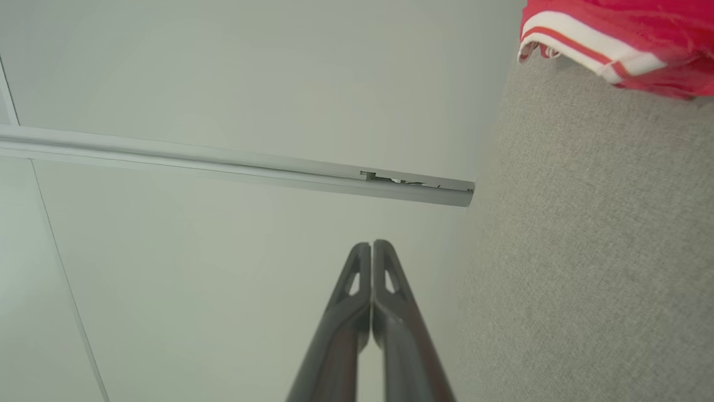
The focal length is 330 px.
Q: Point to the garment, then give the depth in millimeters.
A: [661, 13], 123 millimeters
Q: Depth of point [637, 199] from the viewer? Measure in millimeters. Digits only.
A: 162
